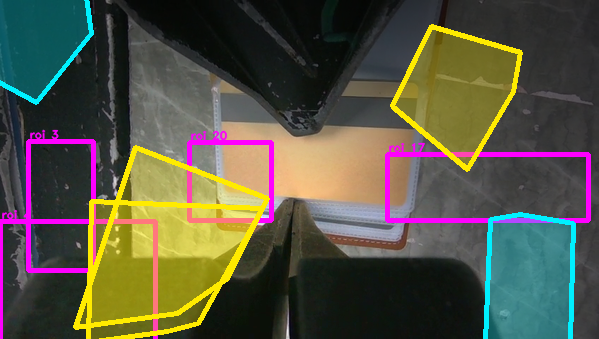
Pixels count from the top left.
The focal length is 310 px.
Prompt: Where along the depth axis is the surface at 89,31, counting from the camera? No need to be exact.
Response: 155 mm

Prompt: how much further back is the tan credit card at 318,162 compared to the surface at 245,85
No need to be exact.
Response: 44 mm

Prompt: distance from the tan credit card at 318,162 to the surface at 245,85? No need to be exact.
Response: 56 mm

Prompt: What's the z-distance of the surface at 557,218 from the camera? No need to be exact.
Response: 149 mm

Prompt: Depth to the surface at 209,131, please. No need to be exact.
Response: 162 mm

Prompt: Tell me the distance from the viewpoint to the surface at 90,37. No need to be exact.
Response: 156 mm

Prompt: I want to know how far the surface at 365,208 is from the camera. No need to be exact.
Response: 143 mm

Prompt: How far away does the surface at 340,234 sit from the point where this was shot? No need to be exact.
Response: 155 mm

